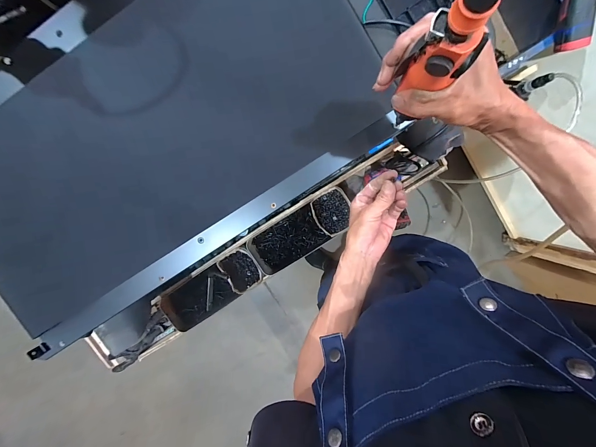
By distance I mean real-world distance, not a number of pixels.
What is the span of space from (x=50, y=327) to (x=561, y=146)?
2.795 ft

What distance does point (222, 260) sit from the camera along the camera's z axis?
0.792 meters

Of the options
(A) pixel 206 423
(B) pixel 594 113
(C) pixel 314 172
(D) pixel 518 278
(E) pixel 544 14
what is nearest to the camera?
(C) pixel 314 172

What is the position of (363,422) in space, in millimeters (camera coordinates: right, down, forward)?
(59, 178, 242)

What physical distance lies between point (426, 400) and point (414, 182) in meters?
0.670

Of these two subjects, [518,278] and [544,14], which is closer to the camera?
[544,14]

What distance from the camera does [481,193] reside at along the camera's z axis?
51.37 inches

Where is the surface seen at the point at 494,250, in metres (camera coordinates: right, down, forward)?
(0.999, 0.137, 1.370)

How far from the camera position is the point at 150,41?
500 millimetres

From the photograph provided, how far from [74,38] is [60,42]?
0.026m

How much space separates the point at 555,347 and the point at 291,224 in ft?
2.092

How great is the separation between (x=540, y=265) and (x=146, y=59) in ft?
5.236

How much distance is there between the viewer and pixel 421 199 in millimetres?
1355

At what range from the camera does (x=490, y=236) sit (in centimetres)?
136.4

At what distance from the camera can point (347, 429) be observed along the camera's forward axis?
0.811 feet

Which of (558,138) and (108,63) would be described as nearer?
(558,138)

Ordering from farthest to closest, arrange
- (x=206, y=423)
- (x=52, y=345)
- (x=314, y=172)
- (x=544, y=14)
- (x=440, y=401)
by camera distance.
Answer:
1. (x=206, y=423)
2. (x=544, y=14)
3. (x=52, y=345)
4. (x=314, y=172)
5. (x=440, y=401)

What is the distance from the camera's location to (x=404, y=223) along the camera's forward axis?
2.385 ft

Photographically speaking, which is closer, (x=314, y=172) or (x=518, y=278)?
(x=314, y=172)

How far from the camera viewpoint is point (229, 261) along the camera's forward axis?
801 mm

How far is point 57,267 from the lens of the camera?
0.490m

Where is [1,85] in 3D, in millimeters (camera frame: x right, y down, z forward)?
(-687, -320, 625)
